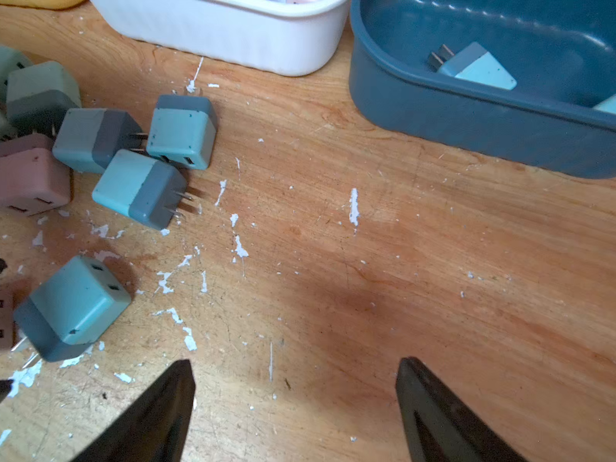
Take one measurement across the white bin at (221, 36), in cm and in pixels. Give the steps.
True span ≈ 19.1 cm
Edges: (131, 38), (340, 38)
Apparent span = 340 - 131 = 209 px
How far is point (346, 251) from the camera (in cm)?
18.8
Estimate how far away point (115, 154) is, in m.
0.186
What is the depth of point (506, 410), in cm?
15.9
